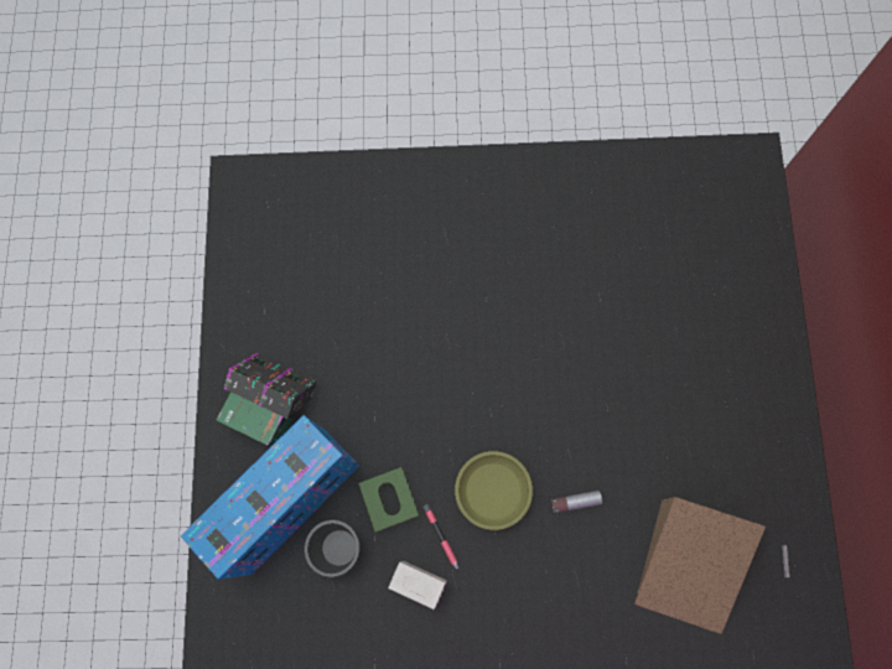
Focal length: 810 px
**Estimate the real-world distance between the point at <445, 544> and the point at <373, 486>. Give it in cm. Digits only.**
12.3

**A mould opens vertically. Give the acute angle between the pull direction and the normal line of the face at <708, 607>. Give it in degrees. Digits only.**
28

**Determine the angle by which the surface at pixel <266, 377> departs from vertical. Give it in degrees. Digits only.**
33

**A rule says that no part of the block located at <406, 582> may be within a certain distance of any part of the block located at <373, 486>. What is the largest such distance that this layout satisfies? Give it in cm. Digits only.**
4.8

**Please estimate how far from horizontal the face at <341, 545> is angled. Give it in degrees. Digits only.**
0

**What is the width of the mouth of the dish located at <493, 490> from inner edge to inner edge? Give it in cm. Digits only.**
9.3

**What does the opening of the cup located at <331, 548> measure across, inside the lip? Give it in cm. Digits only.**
6.3

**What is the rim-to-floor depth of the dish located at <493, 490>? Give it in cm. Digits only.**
2.5

